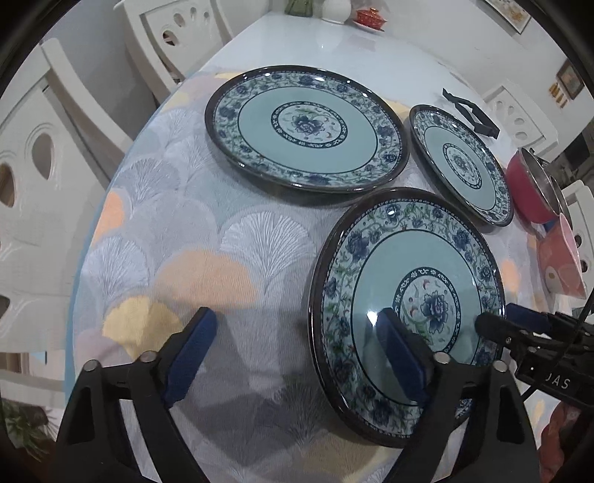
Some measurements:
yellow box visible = NO
pixel of the table = x=178, y=208
point x=278, y=416 depth (from camera) (cm) = 9.8
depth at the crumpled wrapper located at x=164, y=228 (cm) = Not in this picture
depth reading for point x=273, y=163 (cm) = 15.1
